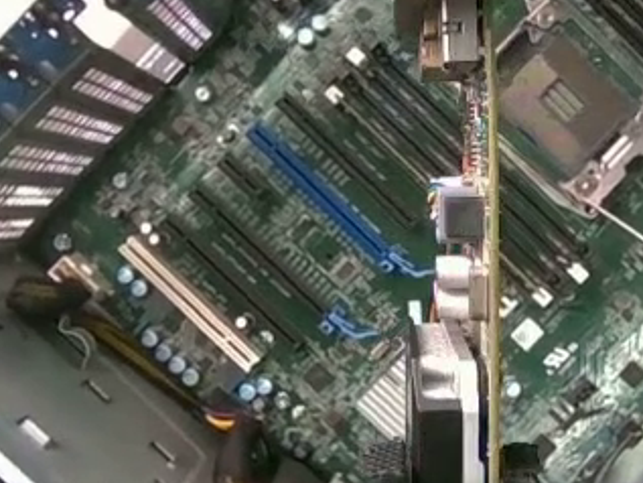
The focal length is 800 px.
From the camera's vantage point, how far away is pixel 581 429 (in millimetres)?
393

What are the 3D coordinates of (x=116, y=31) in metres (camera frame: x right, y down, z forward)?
(-0.075, -0.078, 0.303)

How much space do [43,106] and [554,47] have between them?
0.24m

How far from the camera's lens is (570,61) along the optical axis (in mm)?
384

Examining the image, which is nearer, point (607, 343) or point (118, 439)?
point (118, 439)

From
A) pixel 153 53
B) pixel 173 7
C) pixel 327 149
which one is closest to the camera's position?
pixel 173 7

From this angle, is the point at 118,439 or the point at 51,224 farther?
the point at 51,224

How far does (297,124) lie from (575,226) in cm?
14.6

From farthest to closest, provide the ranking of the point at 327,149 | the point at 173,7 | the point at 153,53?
the point at 327,149
the point at 153,53
the point at 173,7

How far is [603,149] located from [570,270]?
6.4 cm

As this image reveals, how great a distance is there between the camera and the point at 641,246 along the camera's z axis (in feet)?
1.27

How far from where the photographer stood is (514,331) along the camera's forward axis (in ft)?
1.29

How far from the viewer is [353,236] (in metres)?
0.39

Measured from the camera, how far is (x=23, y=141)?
0.31 meters

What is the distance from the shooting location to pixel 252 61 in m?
0.40

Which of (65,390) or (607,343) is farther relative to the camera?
(607,343)

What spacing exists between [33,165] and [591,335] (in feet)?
0.89

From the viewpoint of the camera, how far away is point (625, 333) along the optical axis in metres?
0.39

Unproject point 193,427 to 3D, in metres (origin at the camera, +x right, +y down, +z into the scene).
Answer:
(-0.060, 0.089, 0.394)

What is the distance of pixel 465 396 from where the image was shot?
0.437ft

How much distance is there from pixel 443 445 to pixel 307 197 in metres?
0.27

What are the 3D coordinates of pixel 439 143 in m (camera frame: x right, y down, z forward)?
(0.058, -0.048, 0.389)

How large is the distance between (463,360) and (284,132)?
0.27 metres
